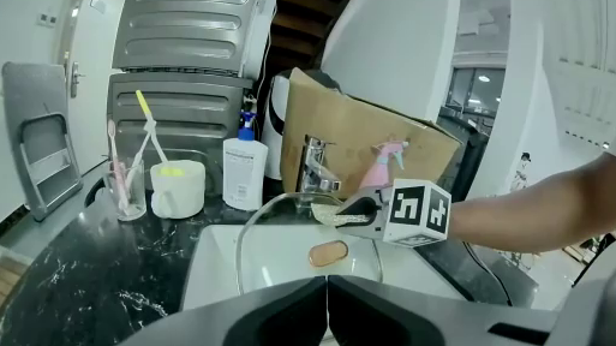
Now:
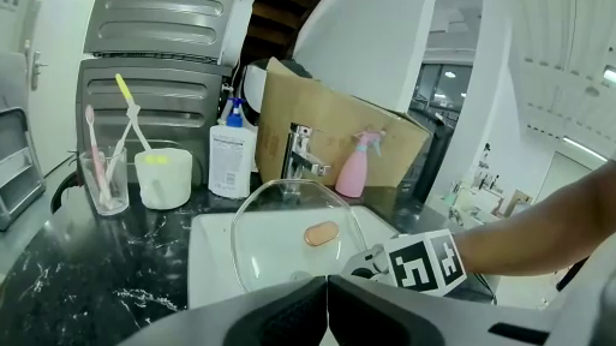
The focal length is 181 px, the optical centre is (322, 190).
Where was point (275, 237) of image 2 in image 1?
[282, 252]
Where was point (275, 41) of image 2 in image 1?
[303, 51]
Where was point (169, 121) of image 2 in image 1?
[194, 132]
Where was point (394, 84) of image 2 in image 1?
[422, 91]
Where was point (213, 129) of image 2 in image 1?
[226, 142]
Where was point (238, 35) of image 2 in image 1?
[258, 47]
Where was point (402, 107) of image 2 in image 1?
[431, 115]
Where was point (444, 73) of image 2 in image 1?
[478, 78]
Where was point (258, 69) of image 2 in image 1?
[284, 79]
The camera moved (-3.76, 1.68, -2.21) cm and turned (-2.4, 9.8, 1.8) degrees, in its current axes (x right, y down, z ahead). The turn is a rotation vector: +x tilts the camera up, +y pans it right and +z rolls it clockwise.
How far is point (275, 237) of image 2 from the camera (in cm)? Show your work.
Match in image 1: (282, 252)
Lens distortion: small
Without the rotation = (282, 252) rotated by (2.4, -9.8, -1.8) degrees = (251, 248)
Parallax in x = 251 - 275 = -24 px
Pixels from centre = 251 - 322 = -71 px
Depth = (focal length * move right - pixels from centre * move ahead) / parallax = (181 * (-3.76) - (-71) * (-2.21)) / (-24) = (-680.56 - 156.91) / (-24) = -837.47 / (-24) = 34.9 cm
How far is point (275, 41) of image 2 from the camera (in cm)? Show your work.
Match in image 1: (303, 51)
Lens distortion: too large to triangulate
Estimated depth: about 168.5 cm
